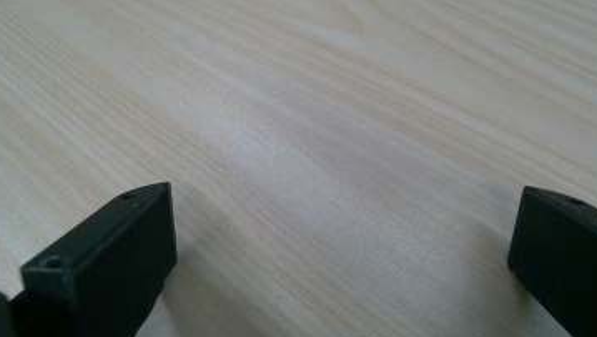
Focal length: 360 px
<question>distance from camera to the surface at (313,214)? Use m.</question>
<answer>around 0.106 meters</answer>
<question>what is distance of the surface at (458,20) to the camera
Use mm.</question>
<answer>around 142 millimeters</answer>
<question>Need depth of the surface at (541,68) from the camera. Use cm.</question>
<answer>around 13.1 centimeters</answer>
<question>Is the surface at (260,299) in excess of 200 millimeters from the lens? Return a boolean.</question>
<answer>false</answer>
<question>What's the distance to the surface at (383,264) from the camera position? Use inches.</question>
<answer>around 3.9 inches</answer>
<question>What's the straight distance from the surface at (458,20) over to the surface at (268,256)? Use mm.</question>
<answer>around 118 millimeters</answer>
